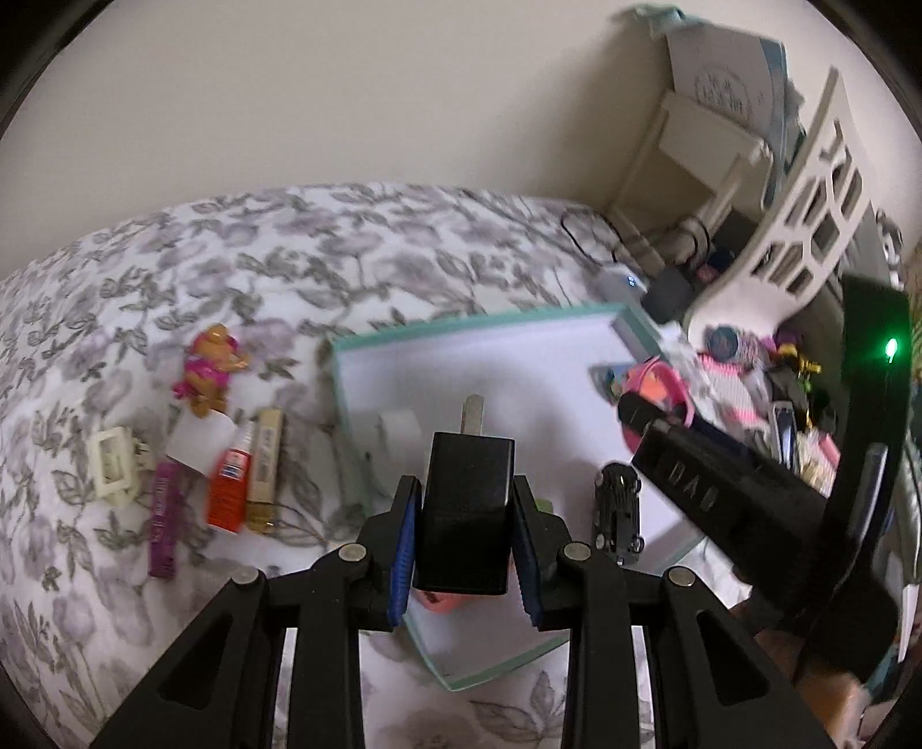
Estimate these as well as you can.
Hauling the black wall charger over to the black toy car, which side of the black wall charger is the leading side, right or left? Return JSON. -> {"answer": "right"}
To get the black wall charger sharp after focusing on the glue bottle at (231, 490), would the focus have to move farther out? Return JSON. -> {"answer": "no"}
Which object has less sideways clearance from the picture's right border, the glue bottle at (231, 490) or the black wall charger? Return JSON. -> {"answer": "the black wall charger"}
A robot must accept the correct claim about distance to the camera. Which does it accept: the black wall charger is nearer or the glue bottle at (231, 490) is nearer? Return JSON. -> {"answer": "the black wall charger is nearer"}
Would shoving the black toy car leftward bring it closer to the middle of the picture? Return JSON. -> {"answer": "yes"}
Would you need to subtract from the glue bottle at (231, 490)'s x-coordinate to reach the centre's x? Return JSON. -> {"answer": "no"}
